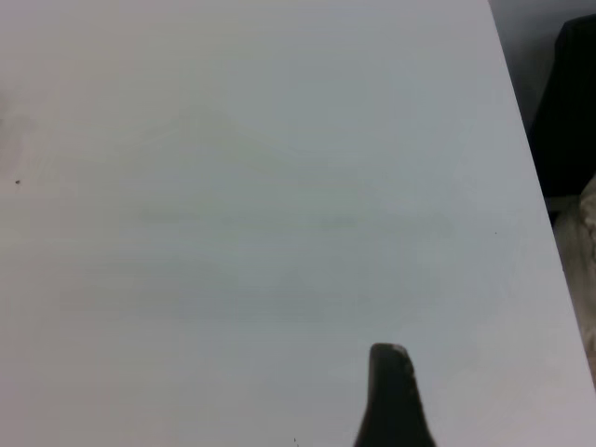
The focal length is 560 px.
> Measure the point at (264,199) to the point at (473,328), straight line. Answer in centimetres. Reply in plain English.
Approximately 22.3 cm.
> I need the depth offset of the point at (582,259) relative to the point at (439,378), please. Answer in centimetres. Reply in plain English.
27.9 cm behind.
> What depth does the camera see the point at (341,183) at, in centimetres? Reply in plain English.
Around 56.1 cm.
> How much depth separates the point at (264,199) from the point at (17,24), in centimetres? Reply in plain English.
Looks like 9.6 cm.
